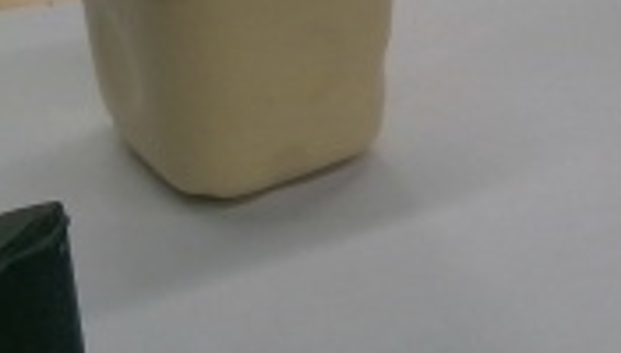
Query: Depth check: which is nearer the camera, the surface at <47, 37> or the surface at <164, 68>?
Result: the surface at <164, 68>
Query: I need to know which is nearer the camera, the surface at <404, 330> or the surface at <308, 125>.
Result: the surface at <404, 330>
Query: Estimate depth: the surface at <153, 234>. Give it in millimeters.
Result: 246 millimeters
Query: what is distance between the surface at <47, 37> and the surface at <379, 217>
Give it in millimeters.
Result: 205 millimeters
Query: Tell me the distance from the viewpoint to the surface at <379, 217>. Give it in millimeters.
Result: 253 millimeters
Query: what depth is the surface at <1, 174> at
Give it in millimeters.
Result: 275 millimeters
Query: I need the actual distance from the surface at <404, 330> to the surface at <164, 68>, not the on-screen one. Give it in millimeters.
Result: 102 millimeters
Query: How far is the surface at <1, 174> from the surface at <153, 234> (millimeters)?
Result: 67 millimeters
